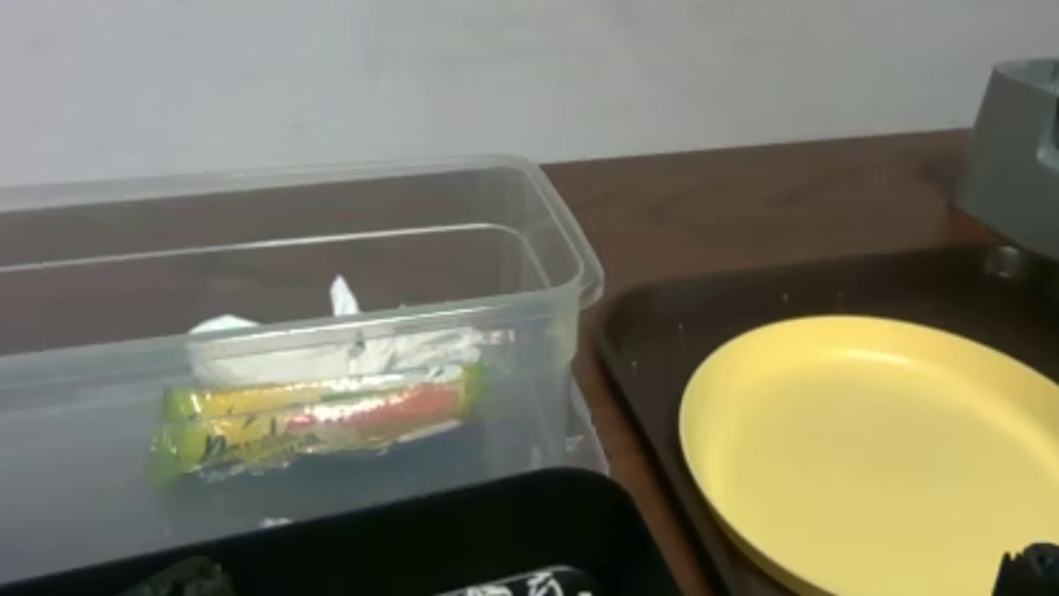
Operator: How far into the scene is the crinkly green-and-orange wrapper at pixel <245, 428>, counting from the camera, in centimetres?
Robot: It's roughly 25.9 cm from the lens.
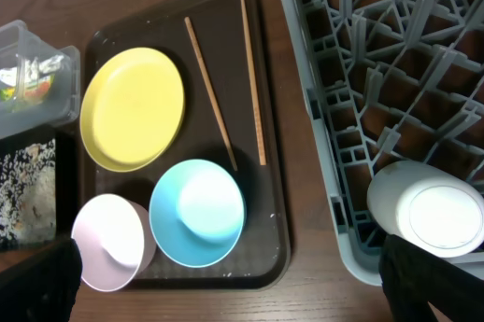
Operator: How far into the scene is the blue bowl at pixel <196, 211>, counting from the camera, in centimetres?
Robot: It's roughly 38.3 cm from the lens.
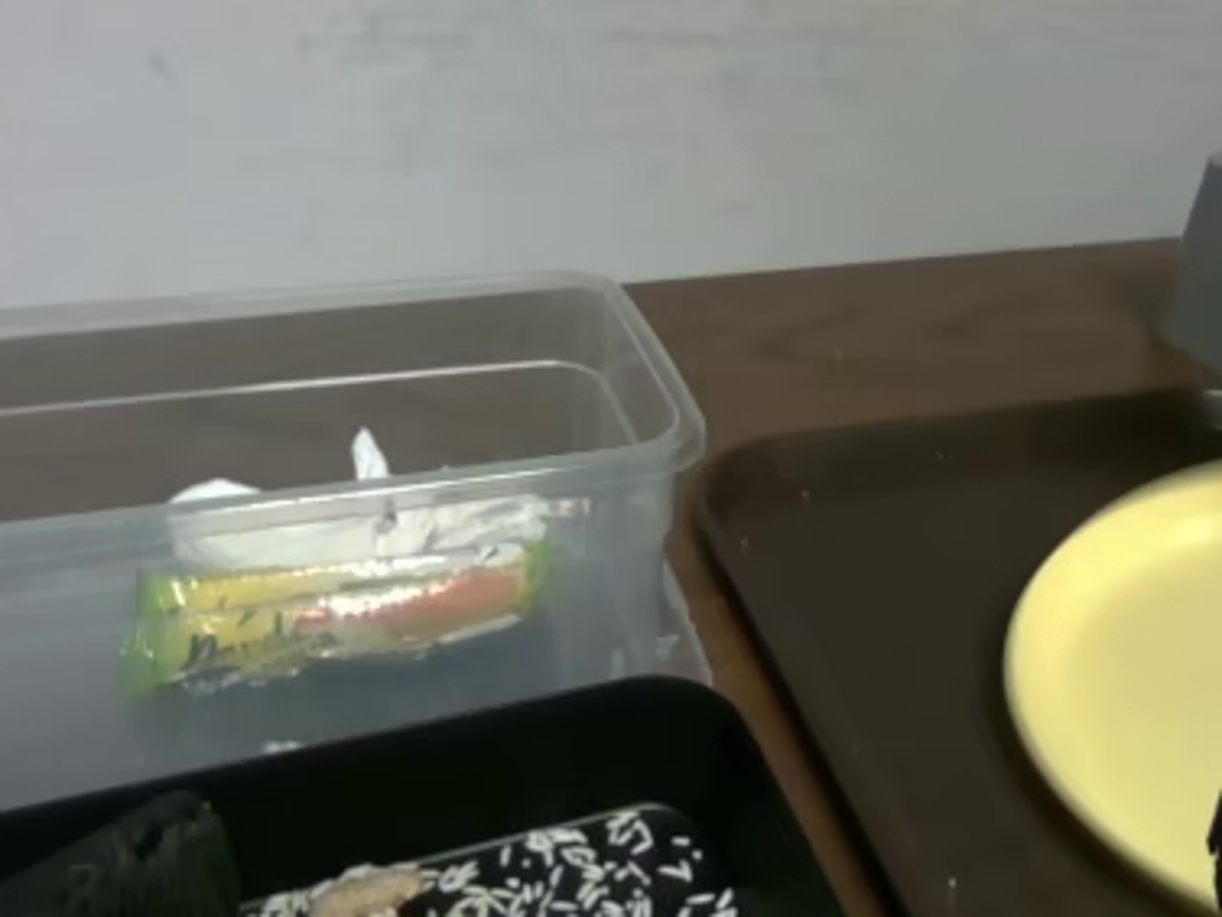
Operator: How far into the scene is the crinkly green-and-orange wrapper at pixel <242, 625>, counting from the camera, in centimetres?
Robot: It's roughly 25.9 cm from the lens.
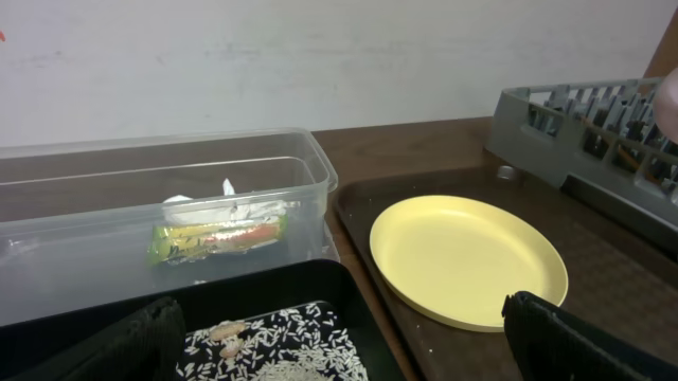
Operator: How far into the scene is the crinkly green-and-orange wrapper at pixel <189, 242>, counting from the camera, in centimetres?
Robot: It's roughly 25.9 cm from the lens.
